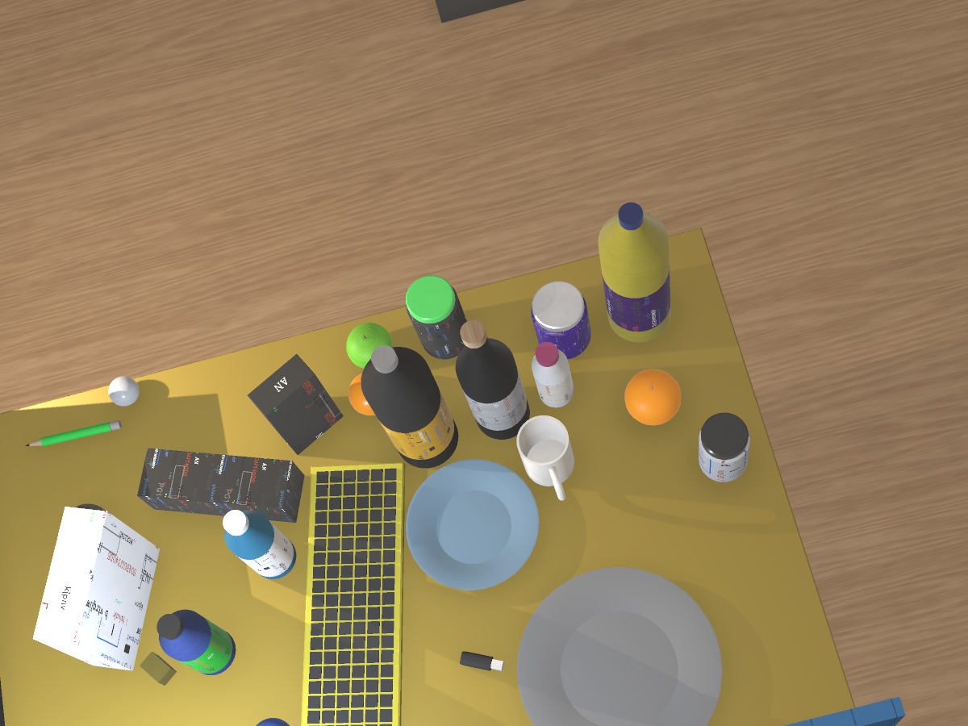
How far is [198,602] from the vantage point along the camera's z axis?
200.1 cm

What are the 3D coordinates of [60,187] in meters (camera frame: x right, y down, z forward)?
(-0.866, -0.358, 3.014)

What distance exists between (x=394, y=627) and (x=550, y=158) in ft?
4.05

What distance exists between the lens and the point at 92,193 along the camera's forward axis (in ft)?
9.84

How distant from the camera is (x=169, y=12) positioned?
10.286 ft

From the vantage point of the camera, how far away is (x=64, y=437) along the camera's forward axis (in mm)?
2102

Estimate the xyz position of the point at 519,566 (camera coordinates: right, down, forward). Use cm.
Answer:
(4.7, 26.8, 193.9)

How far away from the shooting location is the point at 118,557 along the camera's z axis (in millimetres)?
1898

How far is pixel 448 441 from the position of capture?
6.519 ft

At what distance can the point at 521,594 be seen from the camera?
6.387ft

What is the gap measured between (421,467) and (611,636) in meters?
0.35

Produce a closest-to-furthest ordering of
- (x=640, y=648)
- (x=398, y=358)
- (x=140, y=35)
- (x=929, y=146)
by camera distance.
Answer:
(x=398, y=358) < (x=640, y=648) < (x=929, y=146) < (x=140, y=35)

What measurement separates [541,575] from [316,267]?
110.7cm

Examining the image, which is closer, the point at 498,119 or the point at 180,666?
the point at 180,666

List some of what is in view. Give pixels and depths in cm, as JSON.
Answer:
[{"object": "box", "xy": [97, 590], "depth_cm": 184.3}, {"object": "bottle", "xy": [259, 543], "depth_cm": 186.9}]

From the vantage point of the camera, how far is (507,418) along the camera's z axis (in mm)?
1953

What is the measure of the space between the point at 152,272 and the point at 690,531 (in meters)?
1.40

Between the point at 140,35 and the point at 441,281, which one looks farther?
the point at 140,35
